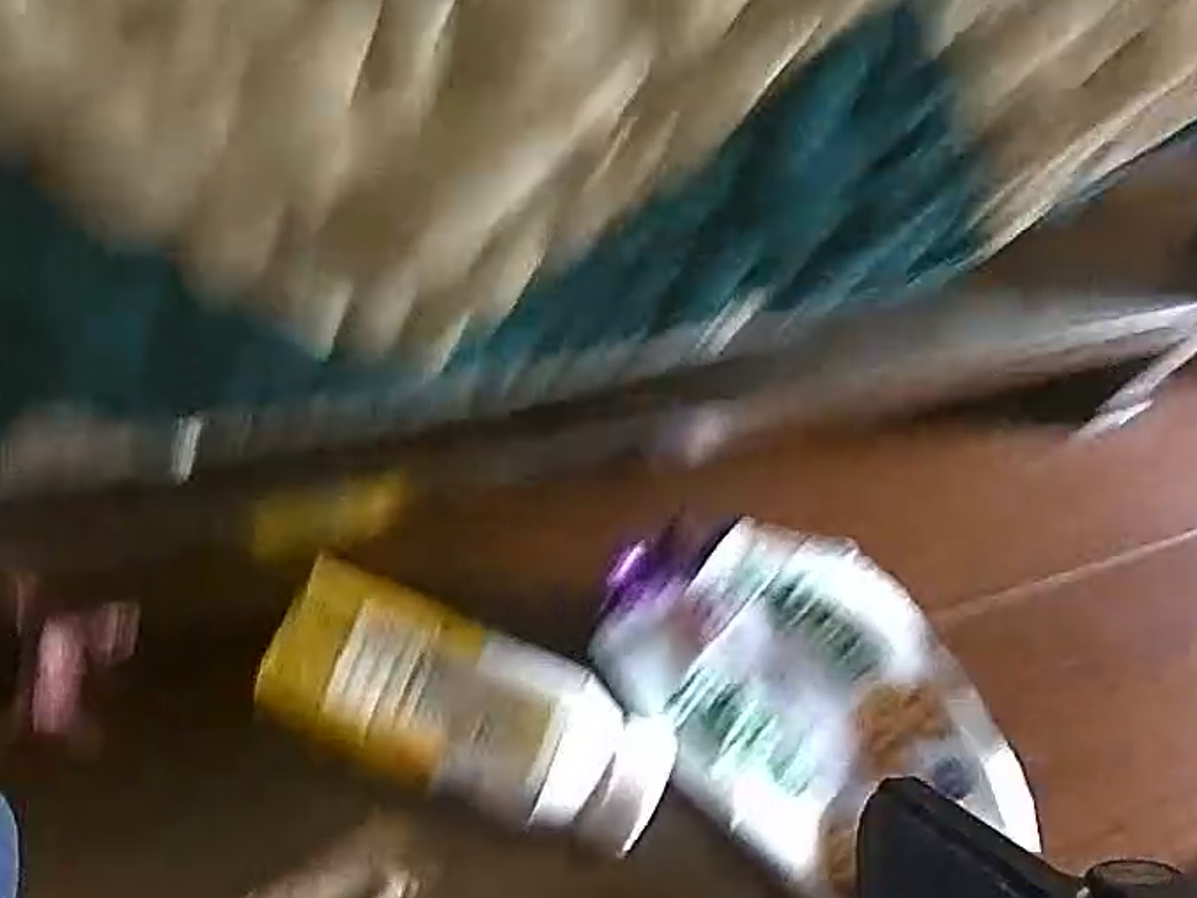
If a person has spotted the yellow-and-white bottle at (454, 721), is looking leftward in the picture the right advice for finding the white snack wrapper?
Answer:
no
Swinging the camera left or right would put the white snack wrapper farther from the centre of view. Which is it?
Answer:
left
